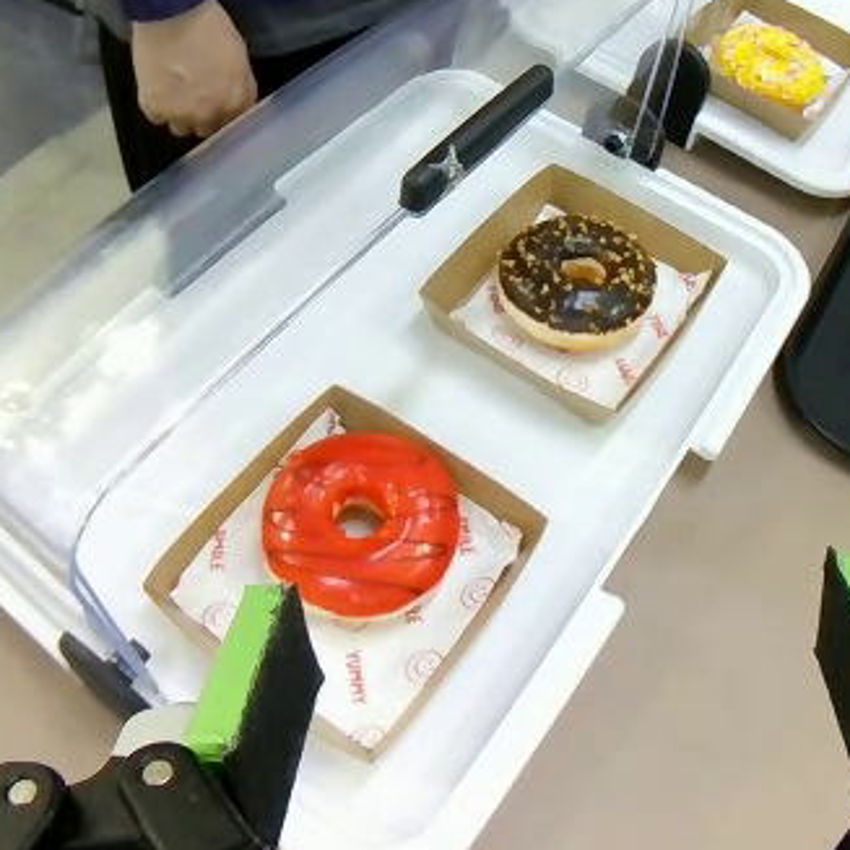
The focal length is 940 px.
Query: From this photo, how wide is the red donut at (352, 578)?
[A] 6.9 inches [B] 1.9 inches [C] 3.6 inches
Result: [C] 3.6 inches
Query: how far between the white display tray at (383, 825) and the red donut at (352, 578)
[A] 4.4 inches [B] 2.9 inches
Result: [A] 4.4 inches
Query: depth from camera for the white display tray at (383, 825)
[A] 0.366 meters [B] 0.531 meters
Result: [A] 0.366 meters
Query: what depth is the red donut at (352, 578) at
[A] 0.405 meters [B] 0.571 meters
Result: [A] 0.405 meters
